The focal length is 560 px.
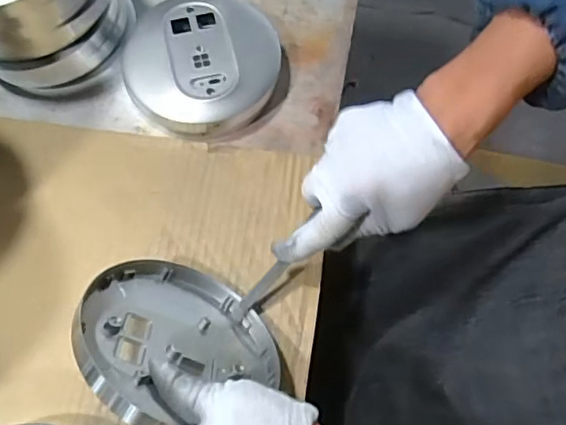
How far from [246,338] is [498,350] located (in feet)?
0.580

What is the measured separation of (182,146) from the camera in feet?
1.565

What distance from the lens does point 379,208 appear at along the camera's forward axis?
1.191 ft

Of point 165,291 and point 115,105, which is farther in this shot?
point 115,105

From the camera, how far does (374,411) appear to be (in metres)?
0.461

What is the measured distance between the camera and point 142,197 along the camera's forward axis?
0.456m

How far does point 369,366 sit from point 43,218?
0.959 feet

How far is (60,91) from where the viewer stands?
0.492 metres

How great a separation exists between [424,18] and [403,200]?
122.4 cm

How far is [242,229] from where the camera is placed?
449mm

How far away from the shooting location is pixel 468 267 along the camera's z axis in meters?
0.479

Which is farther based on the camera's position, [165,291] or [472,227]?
[472,227]

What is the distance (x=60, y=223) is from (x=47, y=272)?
40 millimetres

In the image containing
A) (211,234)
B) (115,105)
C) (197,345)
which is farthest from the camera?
(115,105)

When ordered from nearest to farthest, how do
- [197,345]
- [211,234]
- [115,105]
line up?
[197,345], [211,234], [115,105]

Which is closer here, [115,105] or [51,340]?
[51,340]

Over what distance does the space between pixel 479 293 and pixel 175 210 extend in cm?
26.0

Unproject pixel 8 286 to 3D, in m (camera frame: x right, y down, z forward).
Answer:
(-0.209, 0.056, 0.422)

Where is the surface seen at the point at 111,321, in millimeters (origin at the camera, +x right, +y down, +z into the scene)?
(-109, 69, 356)

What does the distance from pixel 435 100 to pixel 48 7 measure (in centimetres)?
29.4

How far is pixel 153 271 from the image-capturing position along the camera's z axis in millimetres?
411

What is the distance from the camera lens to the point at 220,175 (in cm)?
46.6

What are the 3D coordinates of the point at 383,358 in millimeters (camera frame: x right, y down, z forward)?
(83, 122, 476)
